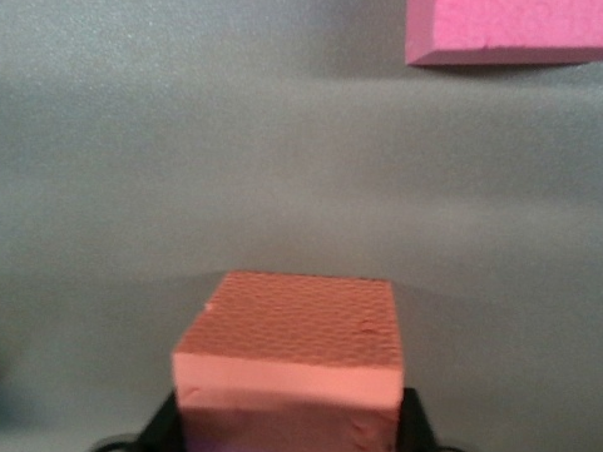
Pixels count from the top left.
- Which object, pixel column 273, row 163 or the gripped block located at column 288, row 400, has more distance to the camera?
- pixel column 273, row 163
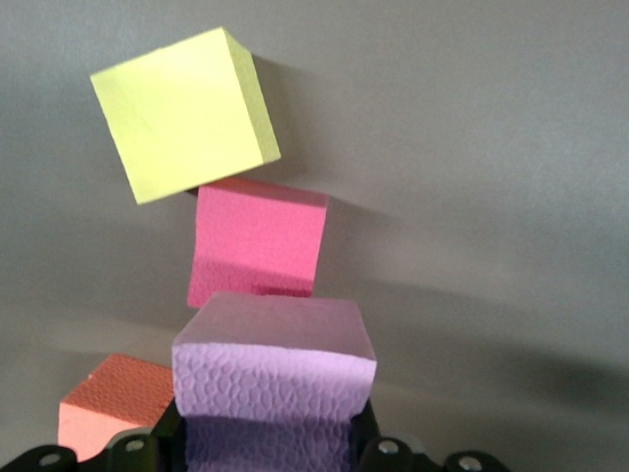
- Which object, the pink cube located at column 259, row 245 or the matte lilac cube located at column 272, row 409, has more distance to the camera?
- the pink cube
